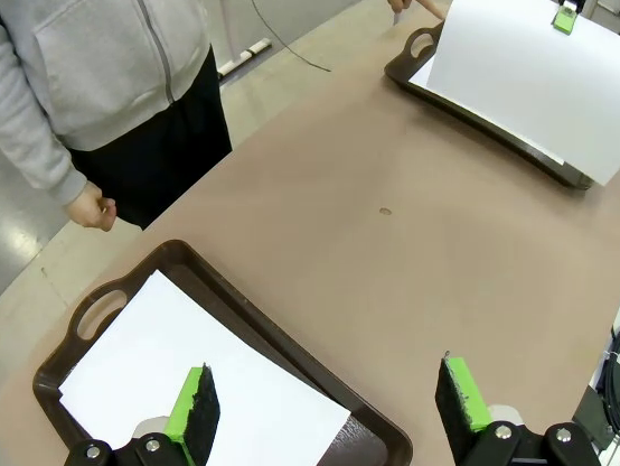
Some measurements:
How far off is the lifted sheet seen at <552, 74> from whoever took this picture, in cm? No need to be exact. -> 40 cm.
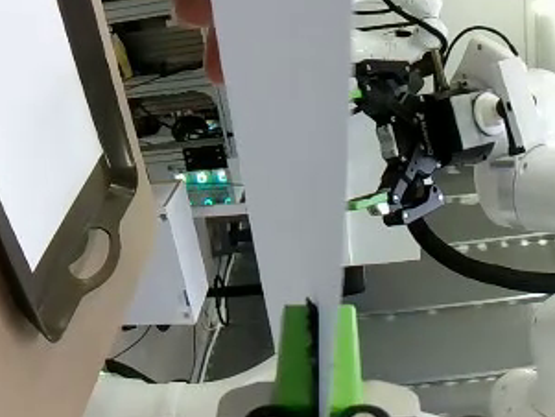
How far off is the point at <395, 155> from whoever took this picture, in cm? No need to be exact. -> 62 cm.
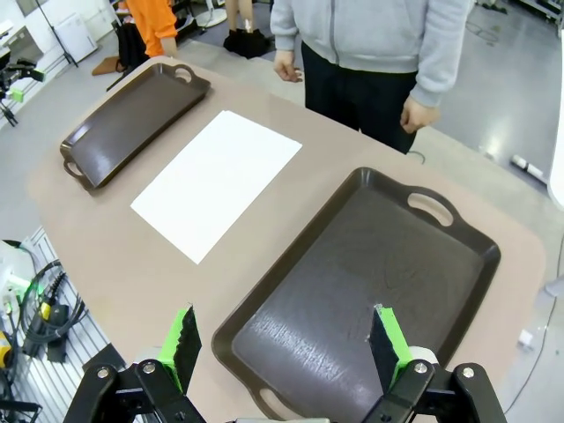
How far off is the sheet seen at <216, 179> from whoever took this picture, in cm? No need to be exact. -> 60 cm.
